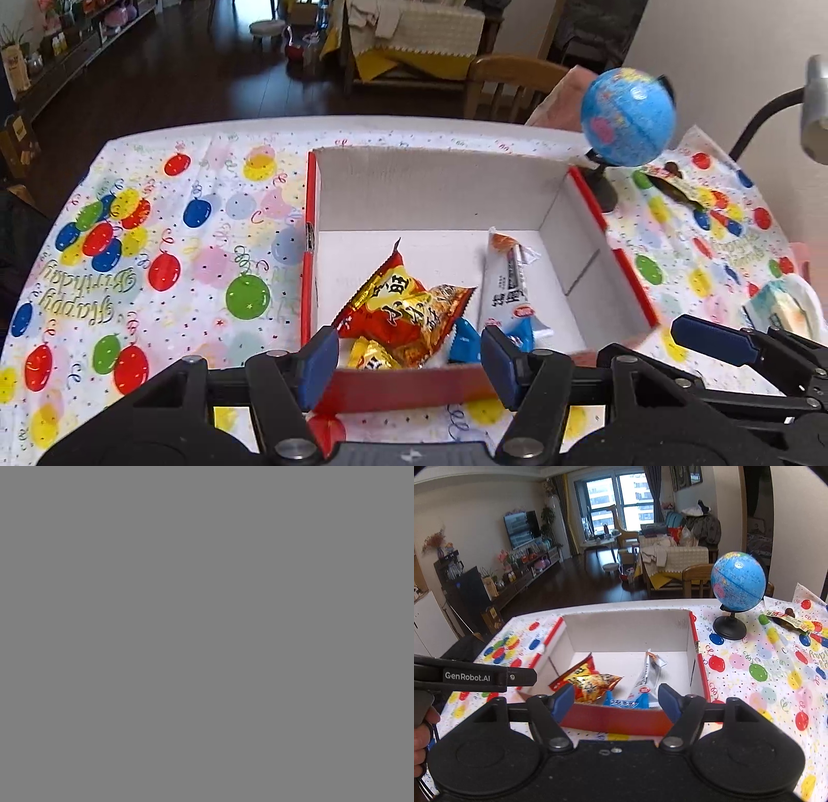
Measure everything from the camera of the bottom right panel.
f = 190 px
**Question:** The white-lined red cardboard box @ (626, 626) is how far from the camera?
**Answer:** 0.41 m

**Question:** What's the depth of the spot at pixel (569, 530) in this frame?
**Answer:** 4.11 m

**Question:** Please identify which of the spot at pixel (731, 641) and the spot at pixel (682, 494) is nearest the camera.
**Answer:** The spot at pixel (731, 641)

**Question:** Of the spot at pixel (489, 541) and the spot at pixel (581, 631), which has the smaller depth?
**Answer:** The spot at pixel (581, 631)

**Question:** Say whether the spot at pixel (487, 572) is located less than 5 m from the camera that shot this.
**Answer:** Yes

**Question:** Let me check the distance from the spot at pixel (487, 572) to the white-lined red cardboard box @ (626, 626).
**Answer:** 3.04 m

